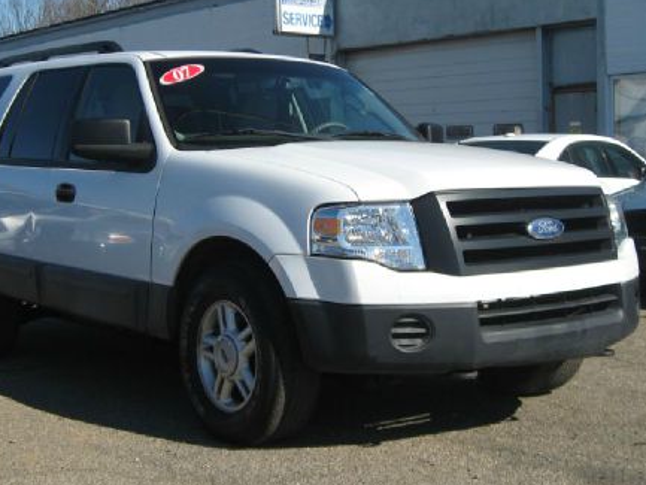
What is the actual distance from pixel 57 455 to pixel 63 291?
4.67 ft

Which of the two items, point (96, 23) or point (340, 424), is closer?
point (340, 424)

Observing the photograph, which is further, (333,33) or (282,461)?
(333,33)

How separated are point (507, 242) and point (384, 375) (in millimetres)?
859

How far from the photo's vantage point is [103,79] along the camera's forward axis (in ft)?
20.9

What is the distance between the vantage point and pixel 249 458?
4936mm

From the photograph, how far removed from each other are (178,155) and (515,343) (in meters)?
1.98

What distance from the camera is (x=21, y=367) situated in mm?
7209

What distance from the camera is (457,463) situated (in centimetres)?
482

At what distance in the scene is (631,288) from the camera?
5377 mm

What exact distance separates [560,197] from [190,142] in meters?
1.95

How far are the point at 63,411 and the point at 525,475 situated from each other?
2704 mm

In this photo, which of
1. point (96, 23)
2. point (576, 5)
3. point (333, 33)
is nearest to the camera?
point (576, 5)

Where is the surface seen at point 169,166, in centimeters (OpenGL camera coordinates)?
(-80, 40, -548)

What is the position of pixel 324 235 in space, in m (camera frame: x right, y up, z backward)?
(0.01, 0.03, -4.64)

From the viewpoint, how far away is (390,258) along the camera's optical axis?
15.2ft

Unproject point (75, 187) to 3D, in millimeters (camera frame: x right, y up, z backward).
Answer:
(-1452, 324, -6140)

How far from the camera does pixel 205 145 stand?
559 cm

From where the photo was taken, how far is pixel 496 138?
11484 mm

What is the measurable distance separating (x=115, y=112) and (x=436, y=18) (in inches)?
604

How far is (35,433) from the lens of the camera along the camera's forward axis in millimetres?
5487

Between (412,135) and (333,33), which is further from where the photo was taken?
(333,33)

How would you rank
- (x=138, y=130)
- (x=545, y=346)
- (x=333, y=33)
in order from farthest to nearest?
(x=333, y=33), (x=138, y=130), (x=545, y=346)
